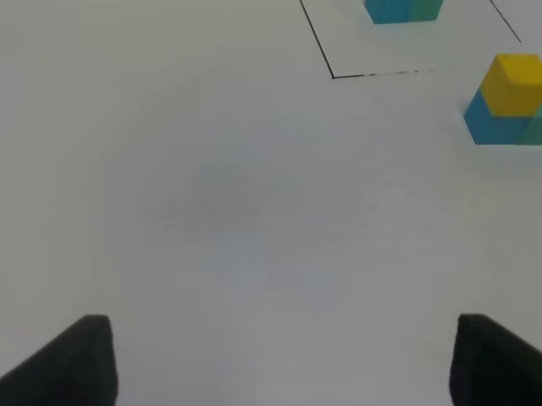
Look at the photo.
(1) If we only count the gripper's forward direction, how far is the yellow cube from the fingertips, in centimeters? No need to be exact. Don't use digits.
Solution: Thirty-five centimetres
